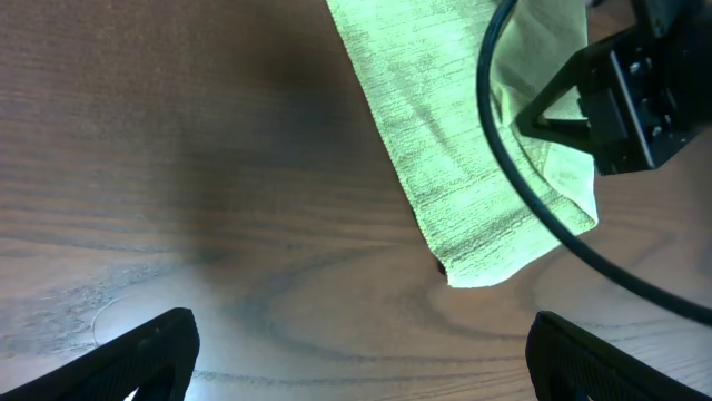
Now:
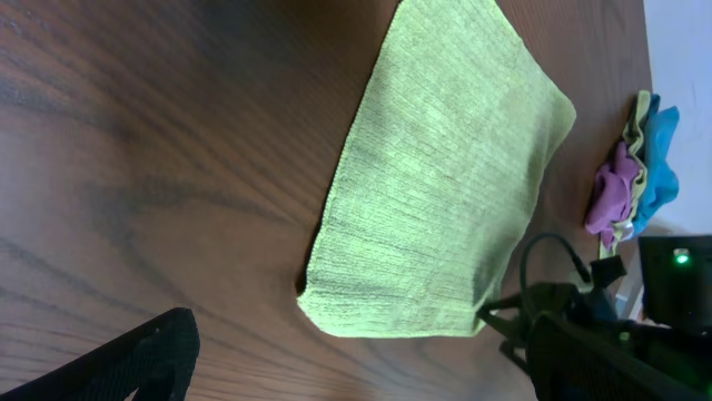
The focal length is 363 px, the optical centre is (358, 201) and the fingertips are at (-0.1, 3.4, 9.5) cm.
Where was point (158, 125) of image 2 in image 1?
[242, 235]
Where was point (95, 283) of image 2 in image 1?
[270, 375]
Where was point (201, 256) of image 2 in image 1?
[336, 315]
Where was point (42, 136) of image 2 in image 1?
[178, 288]
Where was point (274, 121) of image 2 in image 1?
[323, 175]
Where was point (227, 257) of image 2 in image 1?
[357, 304]
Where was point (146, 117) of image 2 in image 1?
[231, 235]
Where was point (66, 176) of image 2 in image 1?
[206, 307]
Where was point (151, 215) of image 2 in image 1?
[280, 303]
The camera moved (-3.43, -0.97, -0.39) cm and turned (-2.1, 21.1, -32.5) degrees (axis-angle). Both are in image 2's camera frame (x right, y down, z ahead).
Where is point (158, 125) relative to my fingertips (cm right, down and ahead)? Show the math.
Same point in image 1: (242, 235)
Lens distortion: small
Corrected for the turn = (242, 235) rotated by (2.1, -21.1, 32.5) degrees = (78, 103)
Disparity in x = 78 - 158 = -80 px
Pixels from centre = 78 - 358 = -280 px
Depth = (focal length × move right - pixels from centre × move ahead) / disparity = (363 × (-3.43) - (-280) × (-0.39)) / (-80) = (-1245.09 - 109.2) / (-80) = -1354.29 / (-80) = 16.9 cm
Right of the camera = (x - centre x) × depth / focal length = (158 - 358) × 16.9 / 363 = -9.3 cm
Down from the camera = (y - centre y) × depth / focal length = (125 - 201) × 16.9 / 363 = -3.5 cm
Offset = (right, down, depth) - fingertips = (-9.3, -3.5, 16.9) - (-0.1, 3.4, 9.5) = (-9.2, -6.9, 7.4) cm
If I closed now, would that point be between the fingertips? no
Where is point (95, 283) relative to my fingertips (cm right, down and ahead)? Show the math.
Same point in image 1: (270, 375)
Lens distortion: small
Corrected for the turn = (270, 375) rotated by (2.1, -21.1, 32.5) degrees = (14, 265)
Disparity in x = 14 - 95 = -81 px
Pixels from centre = 14 - 358 = -344 px
Depth = (focal length × move right - pixels from centre × move ahead) / disparity = (363 × (-3.43) - (-344) × (-0.39)) / (-81) = (-1245.09 - 134.16) / (-81) = -1379.25 / (-81) = 17.0 cm
Right of the camera ≈ -12.5 cm
Down from the camera ≈ 3.9 cm
Offset = (right, down, depth) - fingertips = (-12.5, 3.9, 17.0) - (-0.1, 3.4, 9.5) = (-12.4, 0.5, 7.5) cm
If I closed now, would that point be between the fingertips? no
